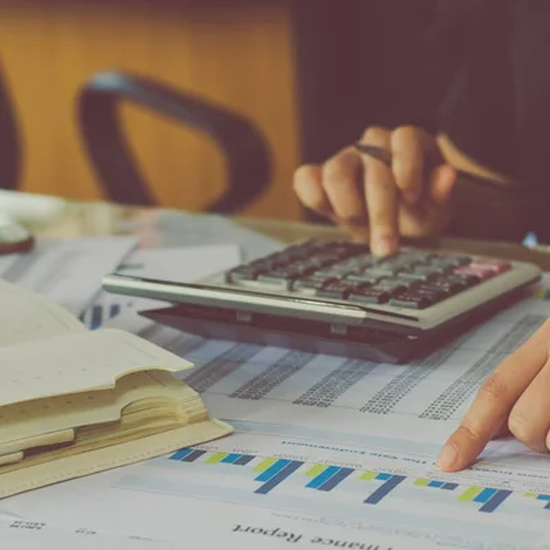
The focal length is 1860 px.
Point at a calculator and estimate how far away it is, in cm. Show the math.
Pixel: (338, 297)
Edge pixels: (107, 289), (536, 281)
Apparent size = sqrt((536 - 107)^2 + (289 - 281)^2) = 429 px
Physical size: about 20.4 cm
Depth = focal length * physical size / apparent size = 1860 * 20.4 / 429 = 88.4 cm
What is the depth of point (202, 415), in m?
0.791
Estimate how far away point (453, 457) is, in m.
0.744
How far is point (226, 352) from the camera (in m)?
0.886
